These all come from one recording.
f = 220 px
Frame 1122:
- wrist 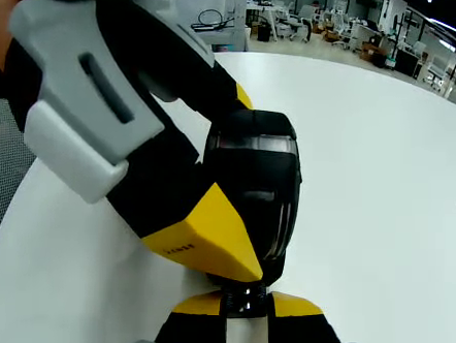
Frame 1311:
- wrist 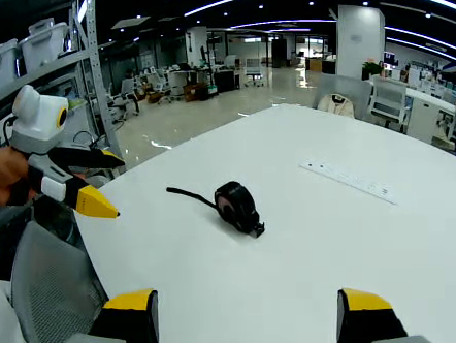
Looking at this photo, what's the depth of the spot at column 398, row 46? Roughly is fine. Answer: ~408 cm
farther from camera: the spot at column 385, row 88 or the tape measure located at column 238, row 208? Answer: The spot at column 385, row 88
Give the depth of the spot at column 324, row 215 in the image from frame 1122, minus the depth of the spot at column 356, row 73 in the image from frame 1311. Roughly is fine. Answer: -423 cm
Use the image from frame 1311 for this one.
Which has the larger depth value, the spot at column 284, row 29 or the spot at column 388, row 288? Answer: The spot at column 284, row 29
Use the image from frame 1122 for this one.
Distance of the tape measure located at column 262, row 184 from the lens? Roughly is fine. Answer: ~8 cm
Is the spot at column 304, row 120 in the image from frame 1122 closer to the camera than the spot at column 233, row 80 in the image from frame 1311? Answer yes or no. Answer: Yes
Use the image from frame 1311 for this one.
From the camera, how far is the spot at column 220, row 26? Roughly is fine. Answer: ~566 cm
